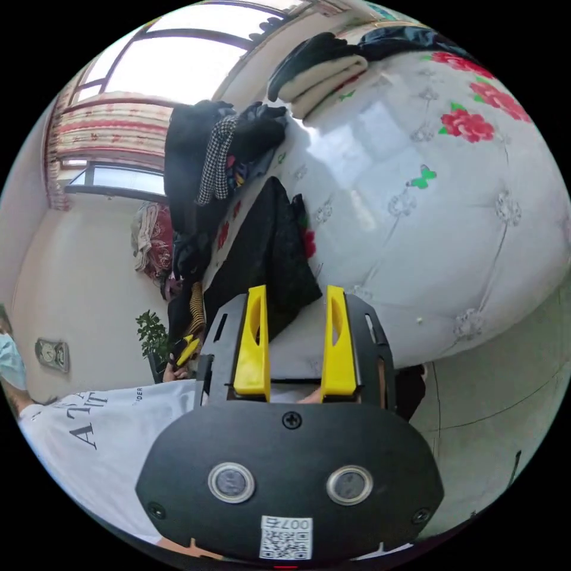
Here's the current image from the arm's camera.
How much is the distance from the spot at pixel x=191, y=300 to the spot at pixel x=241, y=203? Reply in plain English. The actual distance between the spot at pixel x=191, y=300 and the spot at pixel x=241, y=203 is close to 0.690 meters.
What's the camera depth reading for the spot at pixel x=191, y=300? Reply in plain English. The distance from the camera to the spot at pixel x=191, y=300 is 0.985 meters.
Please determine how far apart the spot at pixel x=425, y=345 and the spot at pixel x=270, y=182 are. Reply in plain English. The real-world distance between the spot at pixel x=425, y=345 and the spot at pixel x=270, y=182 is approximately 0.407 meters.
